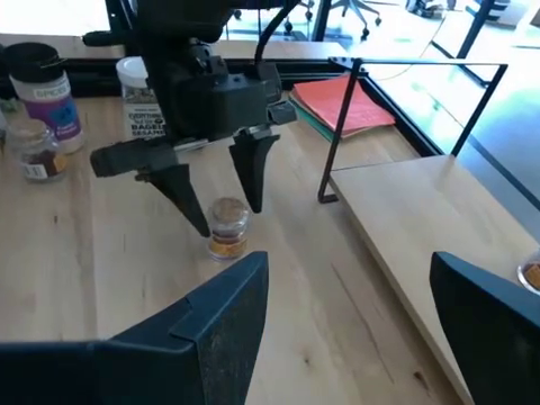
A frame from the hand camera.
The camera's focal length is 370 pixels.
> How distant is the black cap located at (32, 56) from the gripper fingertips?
~41.3 centimetres
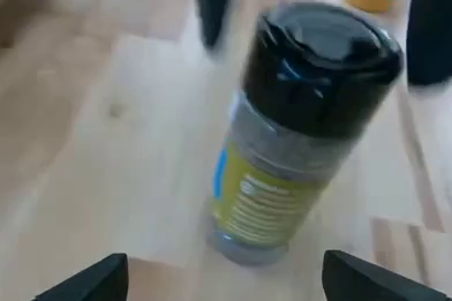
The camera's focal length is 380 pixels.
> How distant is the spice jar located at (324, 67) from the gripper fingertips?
~6.2 centimetres
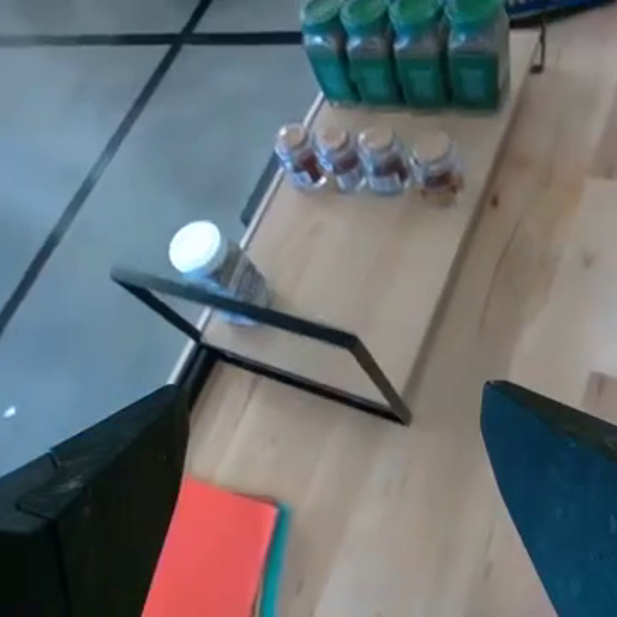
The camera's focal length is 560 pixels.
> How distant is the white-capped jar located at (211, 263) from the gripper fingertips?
~31.9 centimetres
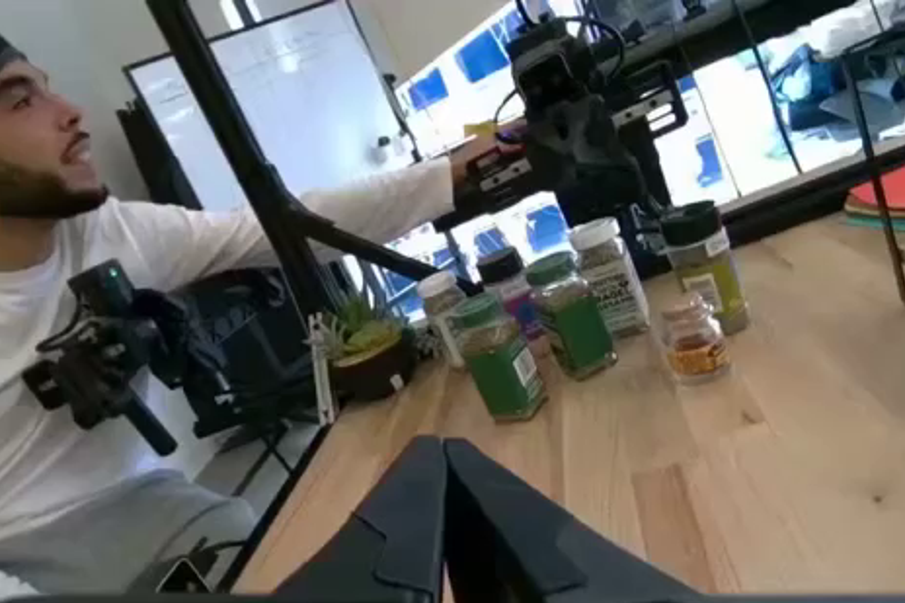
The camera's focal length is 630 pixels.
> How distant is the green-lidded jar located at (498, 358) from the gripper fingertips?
~41.9 centimetres
